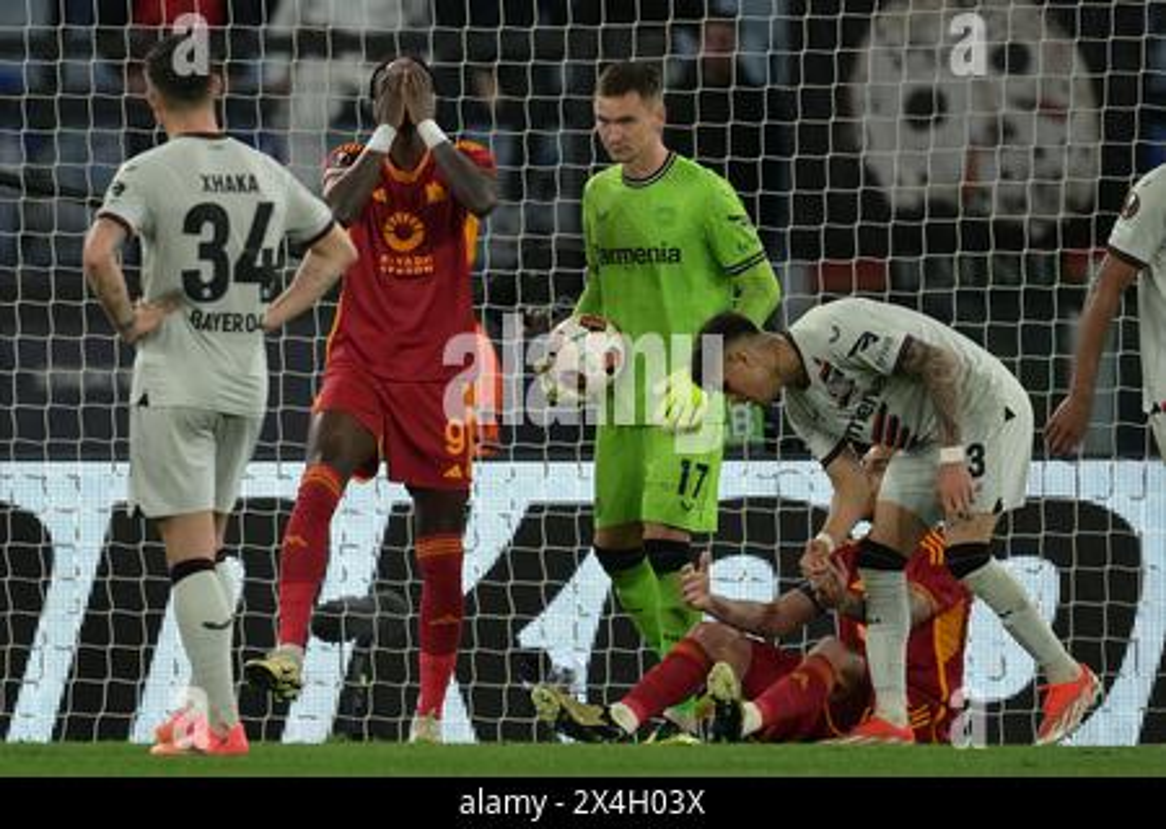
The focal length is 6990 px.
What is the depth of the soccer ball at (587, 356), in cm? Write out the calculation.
Endpoints: (577, 318), (577, 405)
True size ≈ 26.1 cm
Size in pixels = 405 - 318 = 87 px
Depth = focal length × true size / size in pixels = 6990 × 26.1 / 87 = 2097.0 cm
